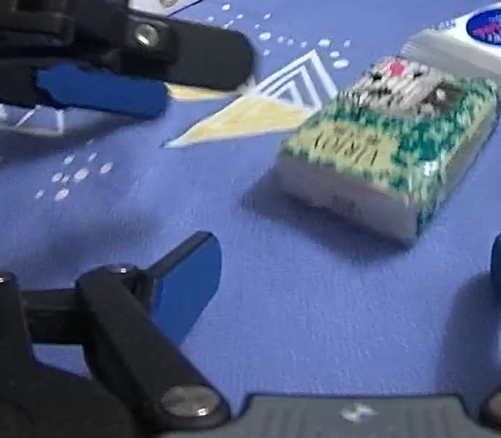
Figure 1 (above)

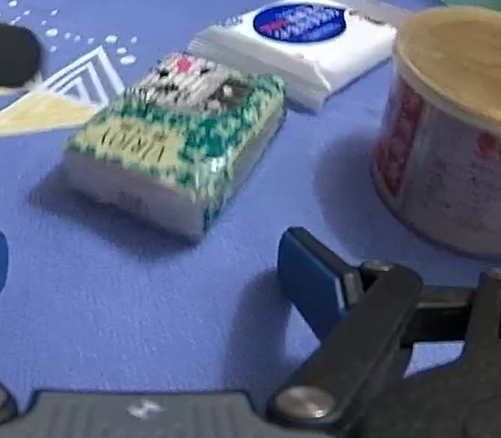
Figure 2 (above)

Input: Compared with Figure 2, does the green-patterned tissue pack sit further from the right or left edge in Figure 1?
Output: Left.
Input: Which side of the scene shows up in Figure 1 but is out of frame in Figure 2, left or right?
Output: Left.
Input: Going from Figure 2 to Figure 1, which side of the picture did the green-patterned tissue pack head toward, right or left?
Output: Right.
